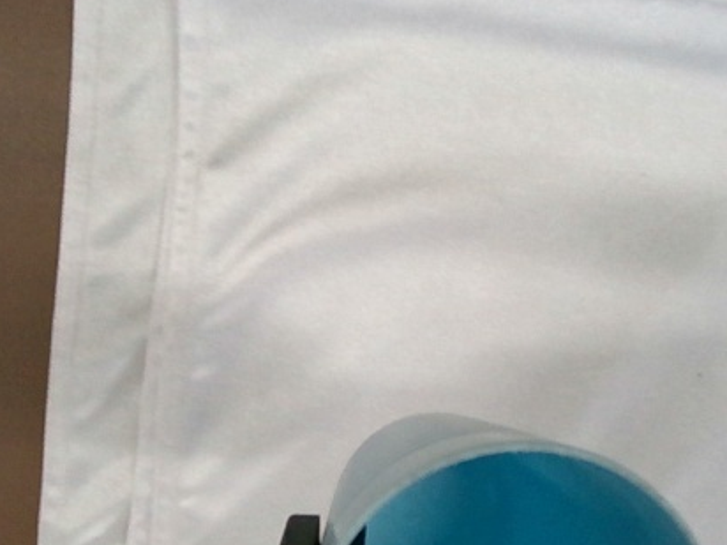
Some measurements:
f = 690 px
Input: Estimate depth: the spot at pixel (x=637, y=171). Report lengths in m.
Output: 0.289m
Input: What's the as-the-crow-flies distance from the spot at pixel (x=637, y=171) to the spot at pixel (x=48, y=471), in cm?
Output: 29.0cm
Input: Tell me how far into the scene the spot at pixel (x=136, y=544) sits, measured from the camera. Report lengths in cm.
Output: 30.8cm
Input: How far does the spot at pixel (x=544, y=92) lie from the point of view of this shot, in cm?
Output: 28.2cm
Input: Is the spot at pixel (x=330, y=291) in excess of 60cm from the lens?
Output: no
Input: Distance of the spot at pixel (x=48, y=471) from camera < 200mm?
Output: no
